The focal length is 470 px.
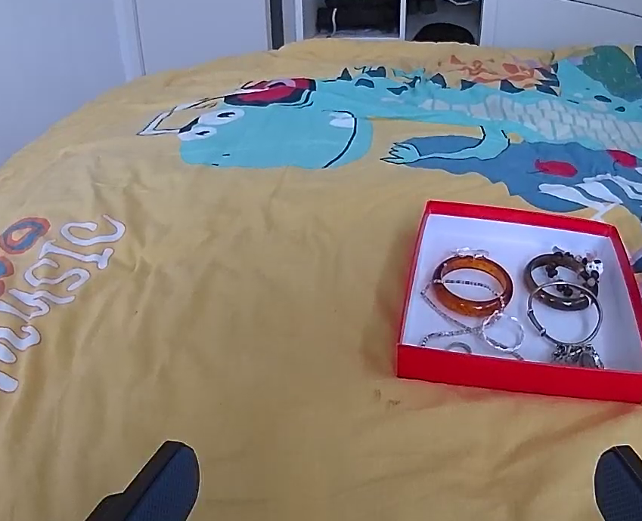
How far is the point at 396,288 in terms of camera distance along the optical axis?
42.3 centimetres

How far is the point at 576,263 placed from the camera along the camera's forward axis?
41.5 cm

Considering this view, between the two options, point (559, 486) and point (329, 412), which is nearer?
point (559, 486)

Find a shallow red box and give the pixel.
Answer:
(523, 379)

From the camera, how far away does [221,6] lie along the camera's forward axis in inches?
78.34

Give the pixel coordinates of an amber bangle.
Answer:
(472, 287)

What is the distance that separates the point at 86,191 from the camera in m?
0.651

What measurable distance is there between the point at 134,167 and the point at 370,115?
0.404 meters

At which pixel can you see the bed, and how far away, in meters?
[234,440], 0.309 meters

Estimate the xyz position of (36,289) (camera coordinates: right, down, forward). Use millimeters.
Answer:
(-333, 23, 469)

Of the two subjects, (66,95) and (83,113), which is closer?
(83,113)

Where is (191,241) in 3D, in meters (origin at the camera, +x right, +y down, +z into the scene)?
(-0.149, -0.024, 0.523)

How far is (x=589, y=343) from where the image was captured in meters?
0.342

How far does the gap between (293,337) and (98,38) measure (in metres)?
2.410

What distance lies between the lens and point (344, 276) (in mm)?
446

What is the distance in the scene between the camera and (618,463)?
8.1 cm

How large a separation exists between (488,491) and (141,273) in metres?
0.401

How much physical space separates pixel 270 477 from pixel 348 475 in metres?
0.052

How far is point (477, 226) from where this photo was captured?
0.466m

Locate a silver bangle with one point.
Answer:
(564,313)

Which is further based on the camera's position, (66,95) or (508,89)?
(66,95)
